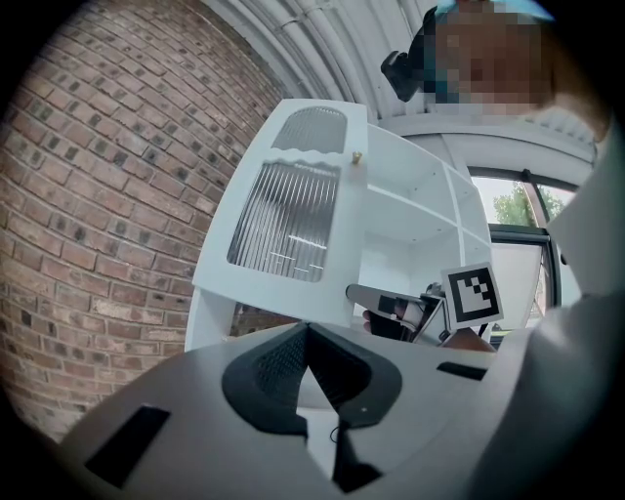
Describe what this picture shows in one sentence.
A fisheye view past a gripper with black fingertips shows a white cabinet with ribbed glass panels beside a brick wall, with a person and a second device carrying a black-and-white marker nearby.
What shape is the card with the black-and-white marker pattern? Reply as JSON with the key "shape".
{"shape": "square"}
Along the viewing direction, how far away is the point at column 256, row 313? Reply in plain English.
The camera is 66.2 cm from the point at column 256, row 313.
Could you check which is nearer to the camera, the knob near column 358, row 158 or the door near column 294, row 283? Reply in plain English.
The door is in front.
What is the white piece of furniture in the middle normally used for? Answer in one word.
Storage
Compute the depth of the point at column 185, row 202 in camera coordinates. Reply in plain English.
Around 39.0 cm.
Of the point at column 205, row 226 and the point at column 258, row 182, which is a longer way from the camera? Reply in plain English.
The farther one is the point at column 205, row 226.
